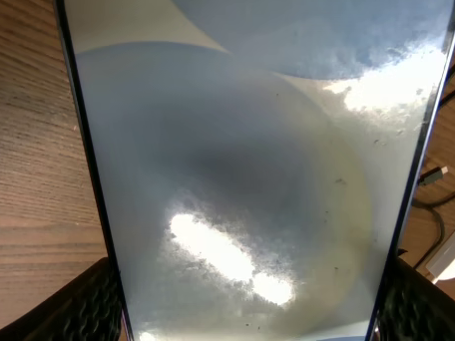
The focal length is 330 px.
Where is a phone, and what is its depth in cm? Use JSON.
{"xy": [257, 86], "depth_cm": 6.9}
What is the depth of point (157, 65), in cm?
6.7
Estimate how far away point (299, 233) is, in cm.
8.4
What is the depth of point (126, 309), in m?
0.094
